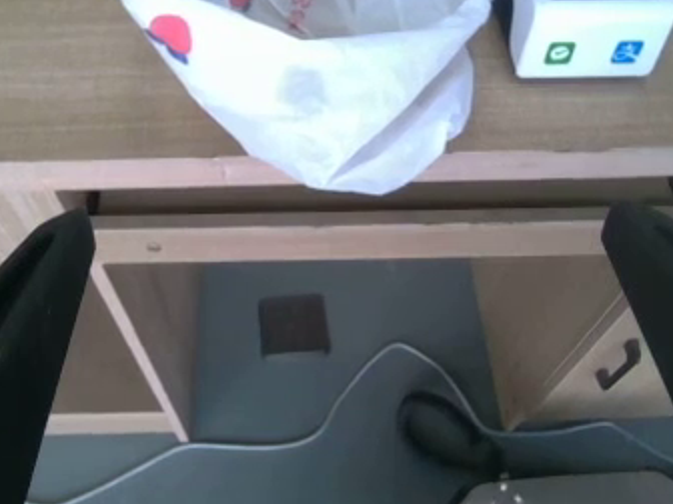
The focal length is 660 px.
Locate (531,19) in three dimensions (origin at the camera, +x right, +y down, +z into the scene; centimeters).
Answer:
(12.4, -14.9, 43.0)

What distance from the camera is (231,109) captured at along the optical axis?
362 millimetres

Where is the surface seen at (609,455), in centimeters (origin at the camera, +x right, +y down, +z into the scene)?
(42.1, 31.6, 105.3)

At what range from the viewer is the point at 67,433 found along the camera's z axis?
1004 millimetres

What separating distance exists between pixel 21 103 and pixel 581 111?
37.6 centimetres

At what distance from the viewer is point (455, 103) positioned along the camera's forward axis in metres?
0.413

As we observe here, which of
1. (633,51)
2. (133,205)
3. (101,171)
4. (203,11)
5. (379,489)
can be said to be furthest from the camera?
(379,489)

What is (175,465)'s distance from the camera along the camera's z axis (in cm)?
99.0

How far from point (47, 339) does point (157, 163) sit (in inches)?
12.50

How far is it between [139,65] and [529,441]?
33.81 inches

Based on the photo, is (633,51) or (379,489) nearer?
(633,51)

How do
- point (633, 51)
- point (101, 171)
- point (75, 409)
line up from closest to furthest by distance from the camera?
point (101, 171) → point (633, 51) → point (75, 409)

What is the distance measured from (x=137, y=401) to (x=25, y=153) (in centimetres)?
60.1

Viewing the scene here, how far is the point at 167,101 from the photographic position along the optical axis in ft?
1.425

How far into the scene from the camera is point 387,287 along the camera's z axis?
3.865ft

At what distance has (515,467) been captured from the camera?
1032mm

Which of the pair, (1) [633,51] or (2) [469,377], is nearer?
(1) [633,51]

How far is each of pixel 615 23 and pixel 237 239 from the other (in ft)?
0.992

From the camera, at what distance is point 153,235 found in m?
0.503

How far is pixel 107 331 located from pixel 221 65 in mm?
721

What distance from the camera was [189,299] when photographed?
3.394 feet

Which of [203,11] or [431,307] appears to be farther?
[431,307]

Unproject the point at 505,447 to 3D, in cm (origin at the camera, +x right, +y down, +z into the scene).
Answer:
(26.1, 30.5, 104.4)
